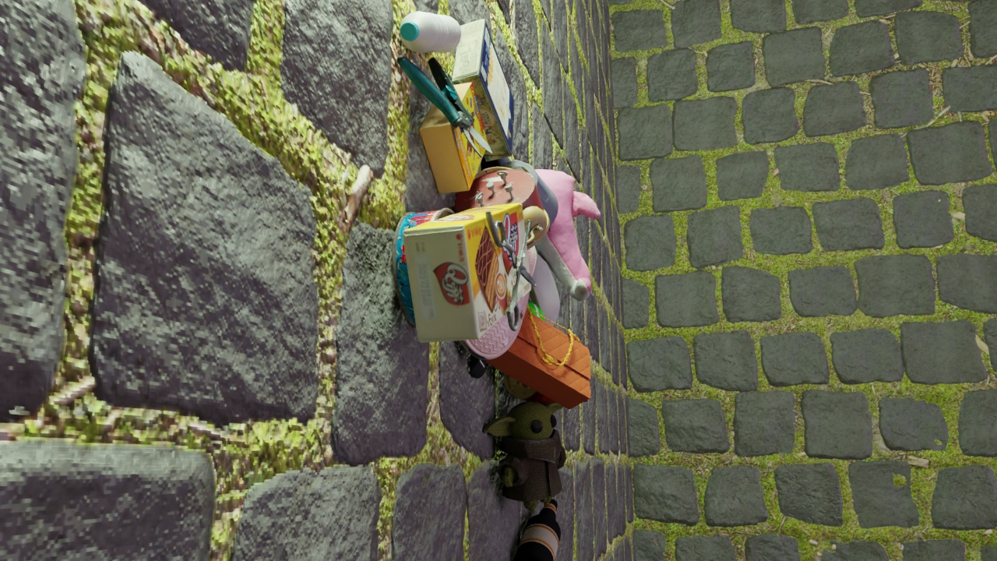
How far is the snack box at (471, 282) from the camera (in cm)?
75.6
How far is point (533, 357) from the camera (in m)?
1.02
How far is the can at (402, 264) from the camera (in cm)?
79.0
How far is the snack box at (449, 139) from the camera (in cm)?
90.2
